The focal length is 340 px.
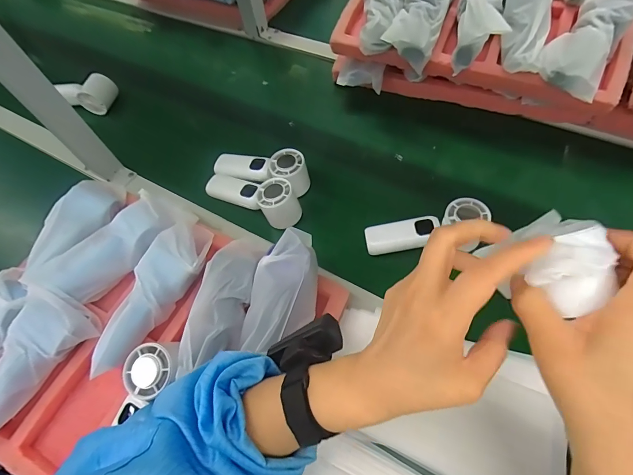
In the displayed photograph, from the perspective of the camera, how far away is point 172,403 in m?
0.296

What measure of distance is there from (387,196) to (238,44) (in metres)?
0.516

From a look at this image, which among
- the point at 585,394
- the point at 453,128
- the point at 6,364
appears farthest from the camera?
the point at 453,128

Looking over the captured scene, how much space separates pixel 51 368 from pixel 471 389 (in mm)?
447

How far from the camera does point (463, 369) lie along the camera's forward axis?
0.222m

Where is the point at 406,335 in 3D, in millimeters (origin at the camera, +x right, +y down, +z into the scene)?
(59, 64, 227)

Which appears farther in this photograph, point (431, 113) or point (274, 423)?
point (431, 113)

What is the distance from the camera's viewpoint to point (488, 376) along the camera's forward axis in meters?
0.227

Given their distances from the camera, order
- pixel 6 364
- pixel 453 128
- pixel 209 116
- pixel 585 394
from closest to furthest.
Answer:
pixel 585 394 → pixel 6 364 → pixel 453 128 → pixel 209 116

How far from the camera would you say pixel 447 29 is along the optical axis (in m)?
0.546

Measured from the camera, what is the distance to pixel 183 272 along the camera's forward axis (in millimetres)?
417

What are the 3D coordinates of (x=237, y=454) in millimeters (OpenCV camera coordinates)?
(-60, 164, 260)

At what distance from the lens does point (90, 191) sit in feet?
1.604

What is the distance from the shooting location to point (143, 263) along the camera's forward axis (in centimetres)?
41.1

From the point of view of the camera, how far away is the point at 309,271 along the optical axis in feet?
1.259

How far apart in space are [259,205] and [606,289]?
15.14 inches

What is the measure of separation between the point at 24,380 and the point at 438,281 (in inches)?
17.69

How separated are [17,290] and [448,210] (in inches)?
21.49

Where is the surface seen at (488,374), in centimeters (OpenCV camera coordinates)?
(11.2, 9.0, 22.6)

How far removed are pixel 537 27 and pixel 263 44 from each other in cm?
52.5

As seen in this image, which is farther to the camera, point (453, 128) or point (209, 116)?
point (209, 116)

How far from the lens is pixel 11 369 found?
371 mm

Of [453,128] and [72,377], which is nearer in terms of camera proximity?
[72,377]
